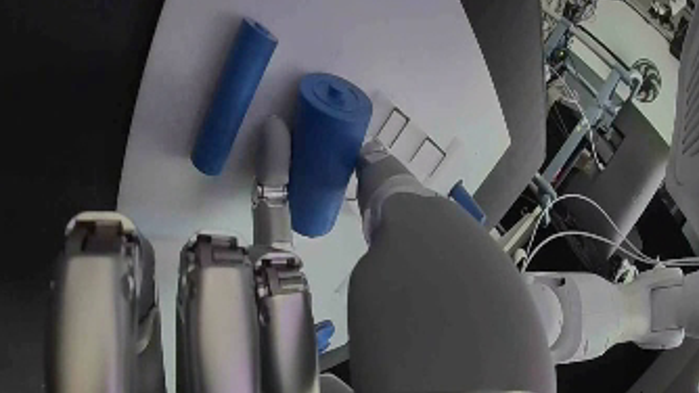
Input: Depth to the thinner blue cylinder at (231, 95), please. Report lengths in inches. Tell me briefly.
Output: Somewhere near 3.8 inches.
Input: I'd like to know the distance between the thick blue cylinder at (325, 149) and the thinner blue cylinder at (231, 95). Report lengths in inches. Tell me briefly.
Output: approx 1.6 inches
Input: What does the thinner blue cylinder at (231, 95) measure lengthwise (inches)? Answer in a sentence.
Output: It's about 2.0 inches long.
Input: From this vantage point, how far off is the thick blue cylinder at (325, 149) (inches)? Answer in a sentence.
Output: I'd estimate 4.5 inches.
